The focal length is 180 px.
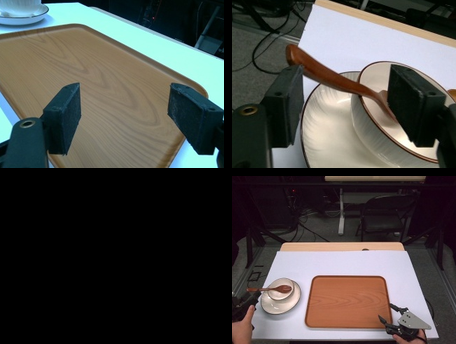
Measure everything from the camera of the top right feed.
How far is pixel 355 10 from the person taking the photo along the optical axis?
0.513 m

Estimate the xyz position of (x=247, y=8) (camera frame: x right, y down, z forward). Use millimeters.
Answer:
(-659, -514, 1205)

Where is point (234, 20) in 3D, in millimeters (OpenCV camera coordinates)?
(-800, -464, 1288)

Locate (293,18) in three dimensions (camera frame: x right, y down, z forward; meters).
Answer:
(-0.443, -0.576, 1.573)

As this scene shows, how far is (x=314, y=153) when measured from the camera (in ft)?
0.579

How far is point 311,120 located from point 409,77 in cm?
12.7

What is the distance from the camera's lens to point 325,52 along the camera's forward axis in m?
0.311

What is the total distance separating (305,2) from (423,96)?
6.499 feet

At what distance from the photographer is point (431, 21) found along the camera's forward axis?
47.39 inches

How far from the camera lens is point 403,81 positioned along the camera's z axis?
0.093m

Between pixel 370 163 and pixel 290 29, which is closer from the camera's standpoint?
pixel 370 163

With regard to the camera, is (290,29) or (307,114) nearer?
(307,114)

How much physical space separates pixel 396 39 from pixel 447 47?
0.152 metres

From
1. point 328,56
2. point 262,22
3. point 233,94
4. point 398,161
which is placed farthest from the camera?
point 262,22

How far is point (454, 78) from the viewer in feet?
1.253

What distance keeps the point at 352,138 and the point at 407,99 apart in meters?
0.132

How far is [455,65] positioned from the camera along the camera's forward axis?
0.420 metres

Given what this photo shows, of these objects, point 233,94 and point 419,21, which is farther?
point 419,21

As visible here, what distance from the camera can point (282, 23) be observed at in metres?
1.470

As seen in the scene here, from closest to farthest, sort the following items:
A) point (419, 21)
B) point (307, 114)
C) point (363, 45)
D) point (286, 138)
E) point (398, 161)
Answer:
point (286, 138) → point (398, 161) → point (307, 114) → point (363, 45) → point (419, 21)

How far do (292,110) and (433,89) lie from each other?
0.062 meters

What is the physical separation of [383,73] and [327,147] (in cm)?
10.3

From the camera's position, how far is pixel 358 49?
1.139 ft
